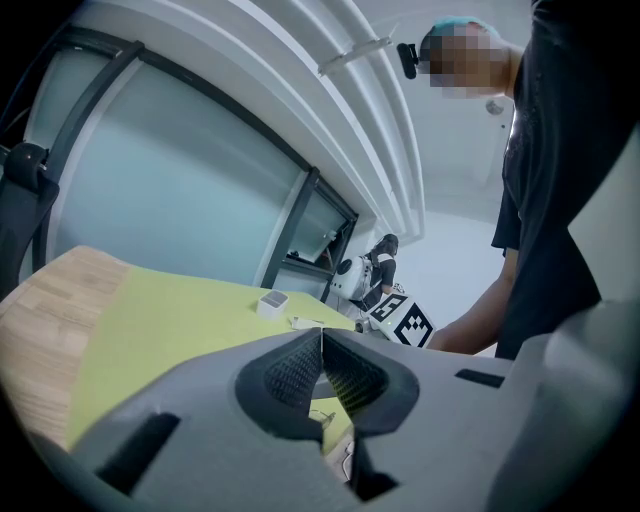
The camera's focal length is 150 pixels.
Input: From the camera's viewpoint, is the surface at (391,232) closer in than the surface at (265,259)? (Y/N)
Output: N.
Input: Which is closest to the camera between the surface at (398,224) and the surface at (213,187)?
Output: The surface at (213,187).
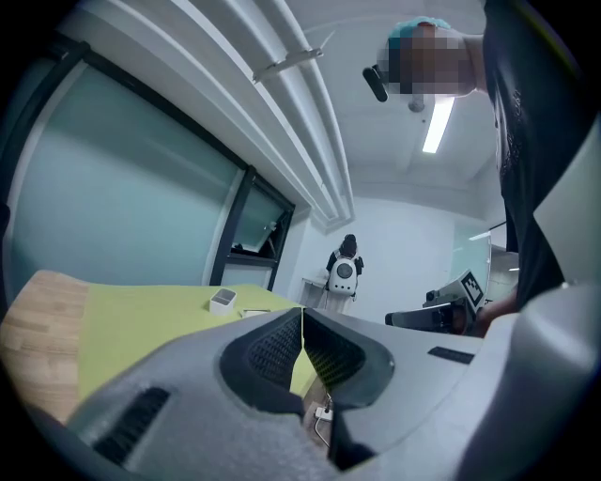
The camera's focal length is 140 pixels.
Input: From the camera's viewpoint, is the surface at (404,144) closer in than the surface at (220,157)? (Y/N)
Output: N.
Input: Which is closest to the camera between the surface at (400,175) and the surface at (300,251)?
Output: The surface at (300,251).
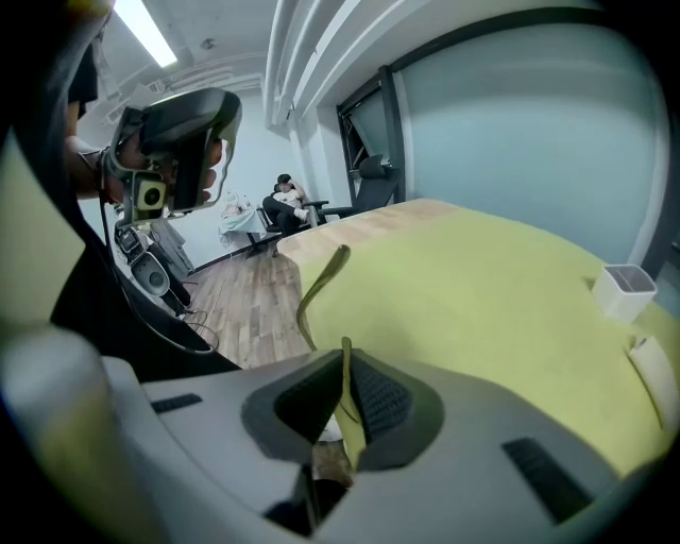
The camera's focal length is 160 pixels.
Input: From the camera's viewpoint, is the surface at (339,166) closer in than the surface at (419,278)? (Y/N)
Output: N.
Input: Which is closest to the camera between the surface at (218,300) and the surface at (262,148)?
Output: The surface at (218,300).
